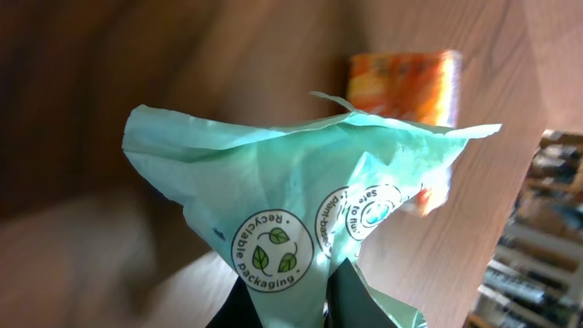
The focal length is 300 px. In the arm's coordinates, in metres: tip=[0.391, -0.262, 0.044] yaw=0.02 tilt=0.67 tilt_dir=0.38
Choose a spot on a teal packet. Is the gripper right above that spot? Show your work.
Teal packet: at (286, 191)
Where the gripper would land: (223, 220)
Gap right in the picture ~ -0.013 m (measured in the arm's xy plane; from this camera angle, the point appears right of the landing spot)
Gap up in the picture ~ 0.034 m
Picture right, in the arm's axes = (cos(yaw), sin(yaw)) = (cos(0.02), sin(0.02)) = (1.000, 0.020)
Picture up, in the arm's axes = (-sin(yaw), cos(yaw)) = (-0.020, 1.000)
Move = gap right * picture right + gap up * picture up = -0.013 * (1.000, 0.020) + 0.034 * (-0.020, 1.000) = (-0.014, 0.034) m
New position = tip + move = (0.391, -0.262) + (-0.014, 0.034) = (0.377, -0.228) m
Distance to move = sqrt((-0.014)**2 + 0.034**2) = 0.037 m
Lined up (within 0.02 m)? 0.037 >= 0.02, so no
